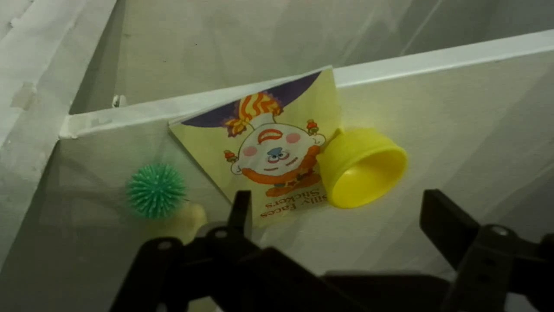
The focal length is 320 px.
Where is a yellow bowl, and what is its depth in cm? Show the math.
Pixel: (378, 159)
Opposite edges: (330, 202), (383, 135)
Apparent span = sqrt((383 - 330)^2 + (202 - 135)^2) = 85 px
Actual span ≈ 5.6 cm
Distance from the camera = focal length * actual span / apparent span = 320 * 5.6 / 85 = 21.1 cm
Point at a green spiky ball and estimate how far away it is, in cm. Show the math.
Pixel: (156, 184)
Opposite edges: (151, 164), (160, 217)
Apparent span = sqrt((160 - 151)^2 + (217 - 164)^2) = 54 px
Actual span ≈ 3.6 cm
Distance from the camera = focal length * actual span / apparent span = 320 * 3.6 / 54 = 21.3 cm
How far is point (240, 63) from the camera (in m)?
0.49
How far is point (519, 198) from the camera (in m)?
0.35
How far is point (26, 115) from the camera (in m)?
0.17
